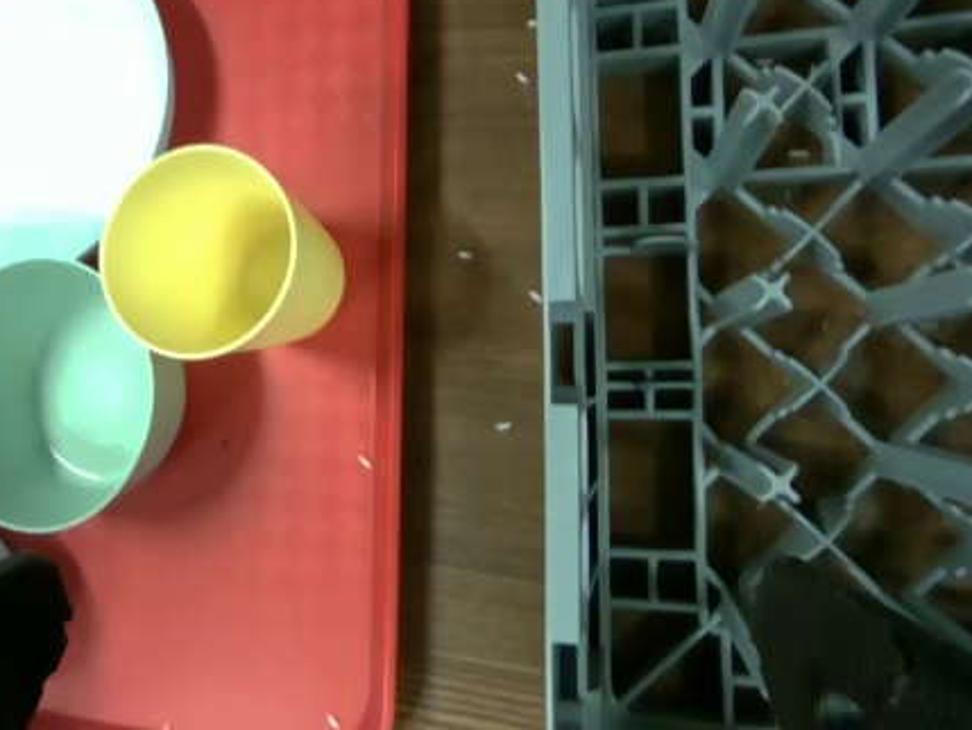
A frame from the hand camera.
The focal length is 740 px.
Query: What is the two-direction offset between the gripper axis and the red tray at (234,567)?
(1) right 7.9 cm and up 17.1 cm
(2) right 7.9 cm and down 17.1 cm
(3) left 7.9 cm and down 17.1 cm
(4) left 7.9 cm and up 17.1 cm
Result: (3)
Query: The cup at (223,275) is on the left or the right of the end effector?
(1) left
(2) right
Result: (1)
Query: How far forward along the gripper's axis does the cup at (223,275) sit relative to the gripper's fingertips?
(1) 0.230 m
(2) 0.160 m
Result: (1)
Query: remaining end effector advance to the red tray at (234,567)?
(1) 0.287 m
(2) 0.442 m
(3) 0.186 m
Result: (3)
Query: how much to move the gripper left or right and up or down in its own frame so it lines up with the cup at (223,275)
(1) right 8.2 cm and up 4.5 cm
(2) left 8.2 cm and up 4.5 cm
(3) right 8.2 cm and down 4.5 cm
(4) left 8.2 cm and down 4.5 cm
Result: (4)
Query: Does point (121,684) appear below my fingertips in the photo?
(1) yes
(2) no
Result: (1)
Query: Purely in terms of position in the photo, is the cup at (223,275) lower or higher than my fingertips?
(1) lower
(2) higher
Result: (2)
